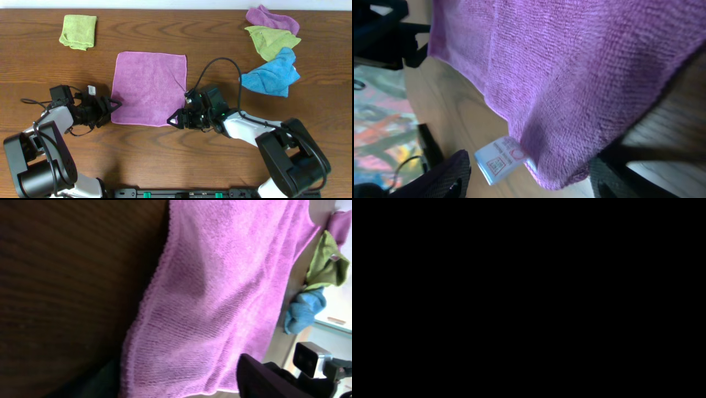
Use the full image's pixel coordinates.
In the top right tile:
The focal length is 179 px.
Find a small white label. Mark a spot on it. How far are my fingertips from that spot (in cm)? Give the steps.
Where the fingertips would meet: pixel (528, 163), depth ≈ 9.5 cm
Small white label: pixel (498, 161), depth ≈ 9.6 cm
Ahead = object depth − fingertip depth = 9.6 − 9.5 = 0.1 cm
Right of the fingertips ≈ -1.6 cm
Down from the fingertips ≈ 0.0 cm
Distance = √(ahead² + right² + down²) = √(0.1² + (-1.6)² + 0.0²) = 1.6 cm
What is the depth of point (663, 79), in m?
0.067
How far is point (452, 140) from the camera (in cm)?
30.3
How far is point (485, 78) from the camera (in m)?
0.170
